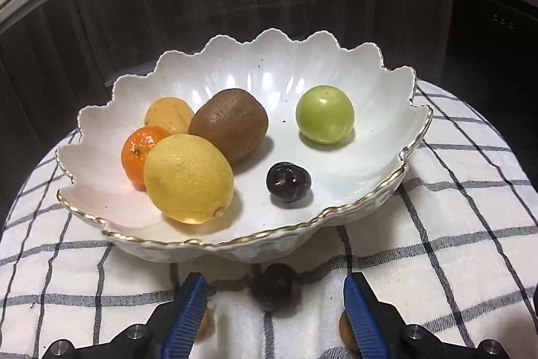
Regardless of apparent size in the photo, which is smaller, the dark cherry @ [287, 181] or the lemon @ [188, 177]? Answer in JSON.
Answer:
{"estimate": "dark cherry"}
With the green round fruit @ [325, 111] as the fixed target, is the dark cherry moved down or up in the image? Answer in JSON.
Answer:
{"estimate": "up"}
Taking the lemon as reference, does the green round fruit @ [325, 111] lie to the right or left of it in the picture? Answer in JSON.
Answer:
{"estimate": "right"}
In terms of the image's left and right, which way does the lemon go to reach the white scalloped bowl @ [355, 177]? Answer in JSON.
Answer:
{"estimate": "right"}
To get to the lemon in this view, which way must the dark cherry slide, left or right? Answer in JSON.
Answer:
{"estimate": "left"}
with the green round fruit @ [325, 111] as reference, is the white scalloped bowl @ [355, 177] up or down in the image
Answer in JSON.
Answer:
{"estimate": "down"}
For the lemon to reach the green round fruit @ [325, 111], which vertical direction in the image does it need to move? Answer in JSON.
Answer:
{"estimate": "up"}
